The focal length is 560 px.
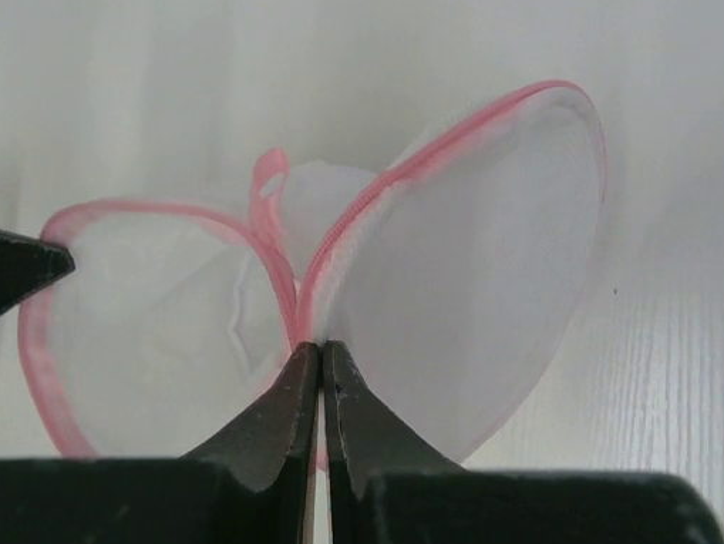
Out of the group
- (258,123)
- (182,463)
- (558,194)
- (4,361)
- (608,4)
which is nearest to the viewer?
(182,463)

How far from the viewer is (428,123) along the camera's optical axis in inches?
13.36

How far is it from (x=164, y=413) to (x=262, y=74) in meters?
0.229

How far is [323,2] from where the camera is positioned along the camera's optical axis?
368 millimetres

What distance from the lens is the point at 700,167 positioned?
0.296m

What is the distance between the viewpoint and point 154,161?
0.395 meters

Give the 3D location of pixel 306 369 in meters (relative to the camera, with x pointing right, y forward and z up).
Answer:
(-0.012, 0.117, -0.020)

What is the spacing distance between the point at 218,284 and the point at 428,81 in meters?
0.176

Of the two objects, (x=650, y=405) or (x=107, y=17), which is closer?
(x=650, y=405)

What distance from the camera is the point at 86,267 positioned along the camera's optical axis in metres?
0.277

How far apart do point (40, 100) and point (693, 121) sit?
45.7 centimetres

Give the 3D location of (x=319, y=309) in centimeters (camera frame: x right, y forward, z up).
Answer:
(-1.1, 14.5, -1.0)

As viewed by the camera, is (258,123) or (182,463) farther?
(258,123)

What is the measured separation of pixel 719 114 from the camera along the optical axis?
11.67 inches

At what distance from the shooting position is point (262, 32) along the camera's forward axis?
0.379m

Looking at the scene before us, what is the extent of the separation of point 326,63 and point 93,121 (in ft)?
0.627

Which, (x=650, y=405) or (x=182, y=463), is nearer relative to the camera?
(x=182, y=463)

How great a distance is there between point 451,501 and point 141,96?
0.432 m

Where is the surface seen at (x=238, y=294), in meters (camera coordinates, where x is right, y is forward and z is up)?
(-0.068, 0.301, -0.012)

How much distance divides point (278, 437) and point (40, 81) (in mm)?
467

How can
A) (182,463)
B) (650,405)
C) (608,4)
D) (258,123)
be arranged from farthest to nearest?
(258,123), (608,4), (650,405), (182,463)

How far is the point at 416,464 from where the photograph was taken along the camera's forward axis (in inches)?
2.89

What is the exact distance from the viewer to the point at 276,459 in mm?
73
